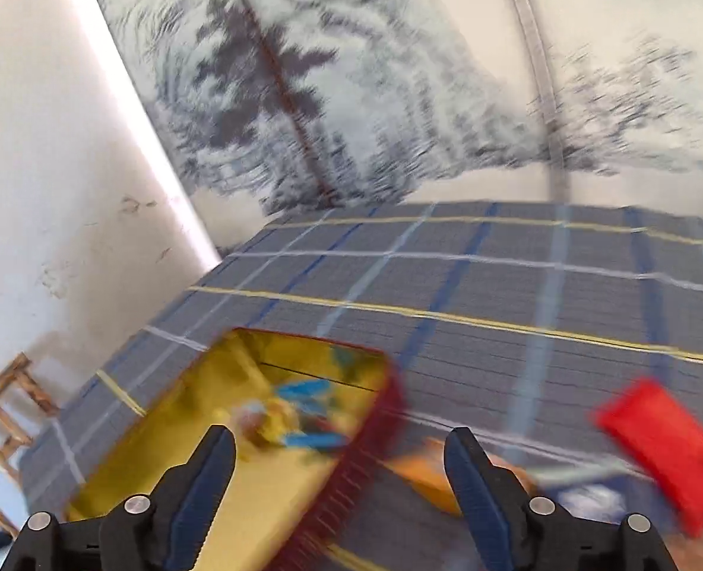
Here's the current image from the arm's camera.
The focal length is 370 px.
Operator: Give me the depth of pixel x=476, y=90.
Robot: 21.3 in
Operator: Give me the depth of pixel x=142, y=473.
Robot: 9.6 in
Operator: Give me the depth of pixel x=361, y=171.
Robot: 29.1 in
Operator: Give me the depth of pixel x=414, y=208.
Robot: 22.1 in
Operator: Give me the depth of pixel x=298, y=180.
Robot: 32.3 in
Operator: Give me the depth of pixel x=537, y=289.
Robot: 12.2 in
